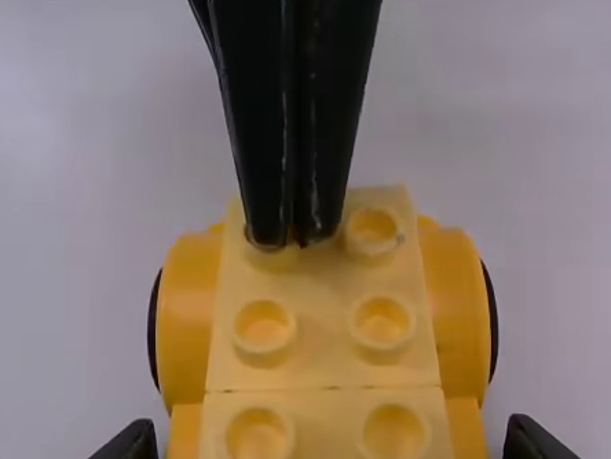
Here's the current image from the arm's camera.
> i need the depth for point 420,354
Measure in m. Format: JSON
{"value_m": 0.072}
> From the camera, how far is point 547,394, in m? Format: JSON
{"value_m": 0.109}
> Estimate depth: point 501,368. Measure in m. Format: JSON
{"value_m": 0.114}
